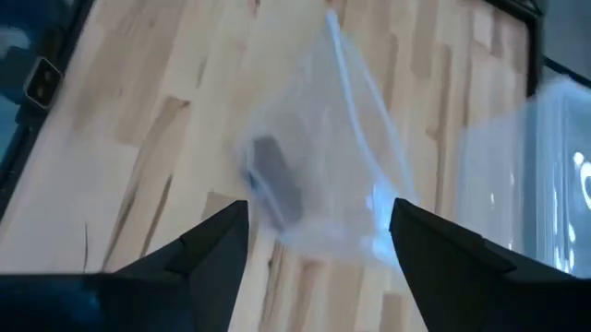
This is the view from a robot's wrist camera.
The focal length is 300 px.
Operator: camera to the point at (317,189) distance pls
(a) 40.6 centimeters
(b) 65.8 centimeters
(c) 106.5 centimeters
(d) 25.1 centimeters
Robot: a
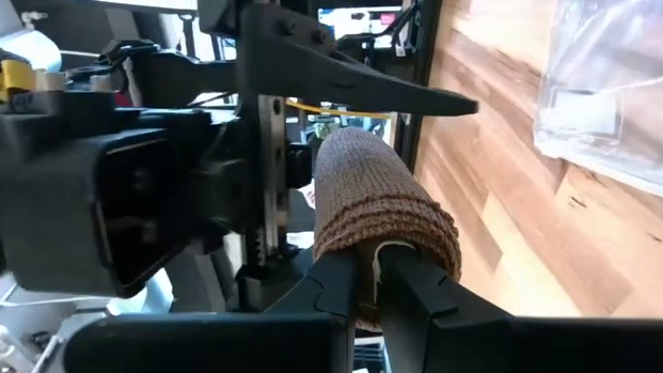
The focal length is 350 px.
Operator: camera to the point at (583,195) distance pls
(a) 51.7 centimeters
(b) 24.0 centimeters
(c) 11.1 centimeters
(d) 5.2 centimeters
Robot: b
